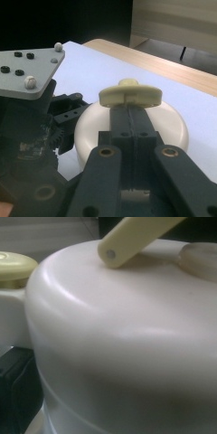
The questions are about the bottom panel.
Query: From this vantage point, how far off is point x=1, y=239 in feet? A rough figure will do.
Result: 4 ft
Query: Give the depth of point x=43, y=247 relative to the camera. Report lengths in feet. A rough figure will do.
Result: 4 ft
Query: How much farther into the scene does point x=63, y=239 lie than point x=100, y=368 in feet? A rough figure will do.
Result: 4 ft
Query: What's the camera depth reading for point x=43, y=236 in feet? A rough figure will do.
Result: 4 ft
